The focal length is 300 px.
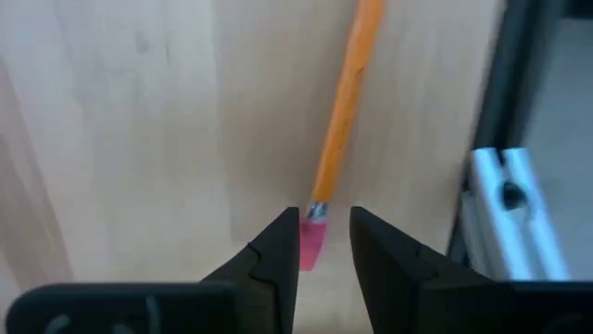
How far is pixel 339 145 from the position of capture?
105 mm

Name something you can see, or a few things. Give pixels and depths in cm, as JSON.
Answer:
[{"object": "orange pencil", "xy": [343, 110], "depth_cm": 10.0}, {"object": "metal frame rail", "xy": [505, 213], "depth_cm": 10.0}]

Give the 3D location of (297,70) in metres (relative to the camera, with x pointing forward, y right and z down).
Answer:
(0.100, 0.000, -0.033)

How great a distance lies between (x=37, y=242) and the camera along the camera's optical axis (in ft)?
0.391

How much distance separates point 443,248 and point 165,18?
0.138 m

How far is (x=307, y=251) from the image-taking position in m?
0.121

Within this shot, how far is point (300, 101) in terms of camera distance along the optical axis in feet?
0.342

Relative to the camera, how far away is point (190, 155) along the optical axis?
0.109 metres

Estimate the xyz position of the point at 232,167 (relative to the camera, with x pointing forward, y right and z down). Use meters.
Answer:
(0.111, -0.025, -0.001)

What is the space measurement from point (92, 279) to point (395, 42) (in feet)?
0.500

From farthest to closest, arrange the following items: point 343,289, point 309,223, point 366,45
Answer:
1. point 343,289
2. point 309,223
3. point 366,45

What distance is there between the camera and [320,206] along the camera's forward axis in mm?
113

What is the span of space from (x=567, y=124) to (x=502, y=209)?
4.1 centimetres

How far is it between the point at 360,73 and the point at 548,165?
82 mm

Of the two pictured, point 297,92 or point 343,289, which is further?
point 343,289

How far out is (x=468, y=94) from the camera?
106mm

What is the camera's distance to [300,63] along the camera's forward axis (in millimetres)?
100

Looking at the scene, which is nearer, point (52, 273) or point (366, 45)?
point (366, 45)
